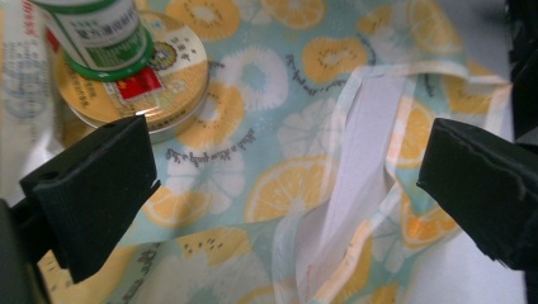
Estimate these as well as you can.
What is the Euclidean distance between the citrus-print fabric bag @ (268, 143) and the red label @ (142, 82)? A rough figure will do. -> about 7 cm
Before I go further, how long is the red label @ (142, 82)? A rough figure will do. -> about 2 cm
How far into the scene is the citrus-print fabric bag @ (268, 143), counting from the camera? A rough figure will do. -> about 15 cm
